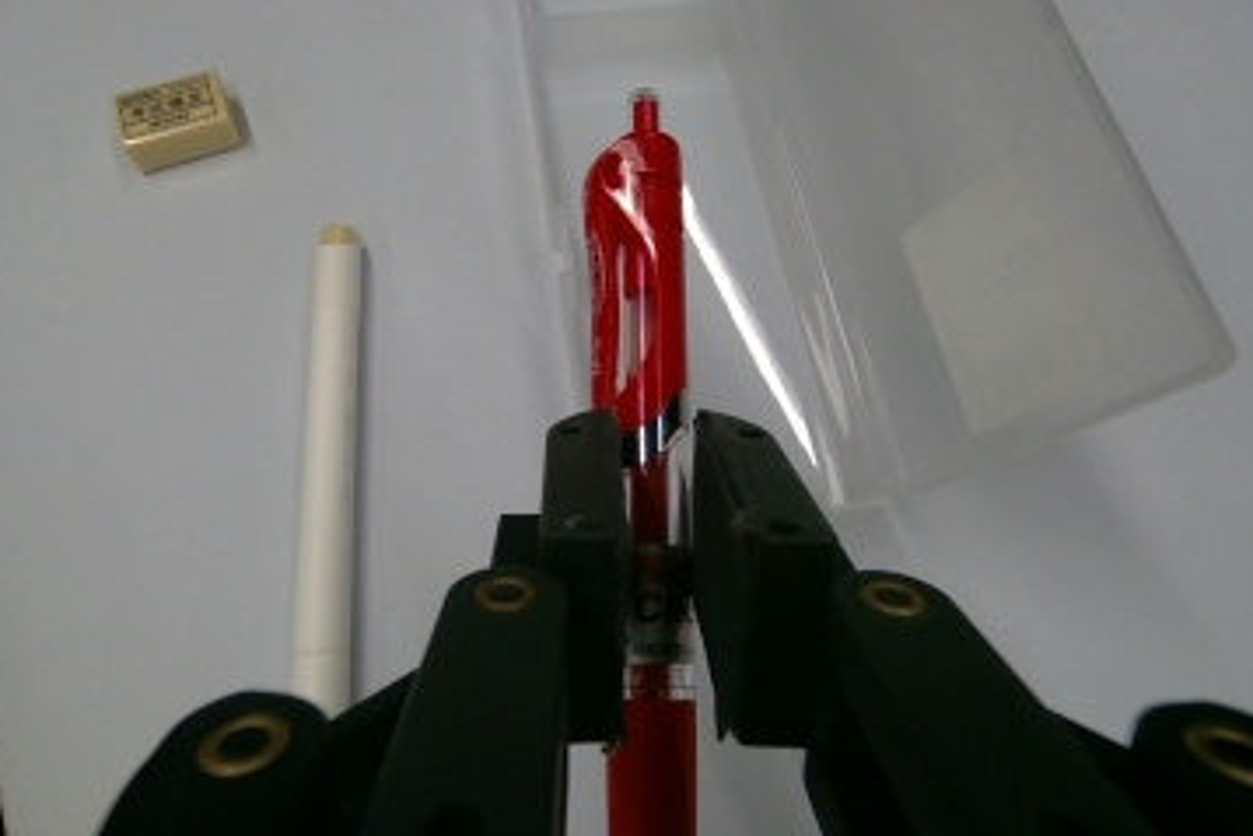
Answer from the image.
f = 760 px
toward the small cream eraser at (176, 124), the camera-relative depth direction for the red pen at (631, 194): farther
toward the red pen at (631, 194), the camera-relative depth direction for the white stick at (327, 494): closer
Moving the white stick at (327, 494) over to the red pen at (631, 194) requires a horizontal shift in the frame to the right.
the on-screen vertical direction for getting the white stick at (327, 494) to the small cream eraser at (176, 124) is up
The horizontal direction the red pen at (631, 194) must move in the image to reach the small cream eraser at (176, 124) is left.
